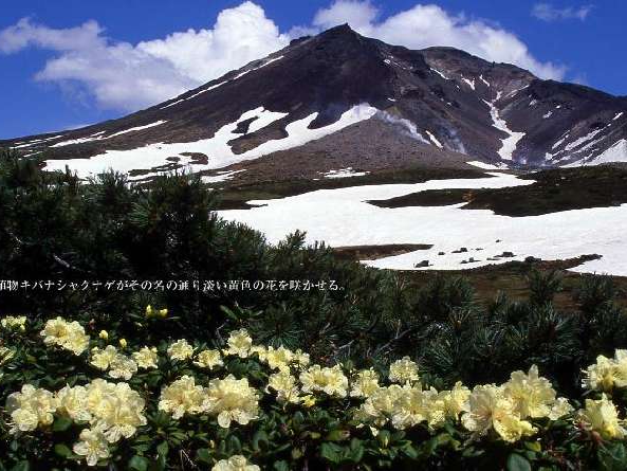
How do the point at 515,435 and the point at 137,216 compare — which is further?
the point at 137,216

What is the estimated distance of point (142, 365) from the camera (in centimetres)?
290

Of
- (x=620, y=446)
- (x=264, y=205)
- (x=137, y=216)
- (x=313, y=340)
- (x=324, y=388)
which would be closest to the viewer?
(x=620, y=446)

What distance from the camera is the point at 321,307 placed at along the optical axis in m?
4.79

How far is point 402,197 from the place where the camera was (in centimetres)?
5787

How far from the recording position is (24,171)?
5.67 meters

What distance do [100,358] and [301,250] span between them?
9.47 feet

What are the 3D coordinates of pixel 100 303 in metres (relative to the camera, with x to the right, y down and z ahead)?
(-2.03, 0.65, 5.45)

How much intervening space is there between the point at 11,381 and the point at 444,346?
2568mm

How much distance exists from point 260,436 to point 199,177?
143 inches

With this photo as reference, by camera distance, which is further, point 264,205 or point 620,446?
point 264,205

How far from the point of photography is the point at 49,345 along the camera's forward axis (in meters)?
3.13

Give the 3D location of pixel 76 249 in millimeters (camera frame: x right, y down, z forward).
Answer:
(-2244, 131, 5432)

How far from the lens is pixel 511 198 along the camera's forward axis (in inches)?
2011

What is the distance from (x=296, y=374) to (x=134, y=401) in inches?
47.1

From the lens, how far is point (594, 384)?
2210mm

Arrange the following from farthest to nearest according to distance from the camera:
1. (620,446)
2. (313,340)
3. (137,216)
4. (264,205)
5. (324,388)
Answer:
1. (264,205)
2. (137,216)
3. (313,340)
4. (324,388)
5. (620,446)

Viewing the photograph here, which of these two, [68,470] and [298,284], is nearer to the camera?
[68,470]

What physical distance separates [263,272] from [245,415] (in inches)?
115

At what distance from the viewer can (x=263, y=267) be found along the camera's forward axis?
5.11 metres

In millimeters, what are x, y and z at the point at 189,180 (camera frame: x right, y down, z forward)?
(-1152, -513, 5303)

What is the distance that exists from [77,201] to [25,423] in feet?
13.7

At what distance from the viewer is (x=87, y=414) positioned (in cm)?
202
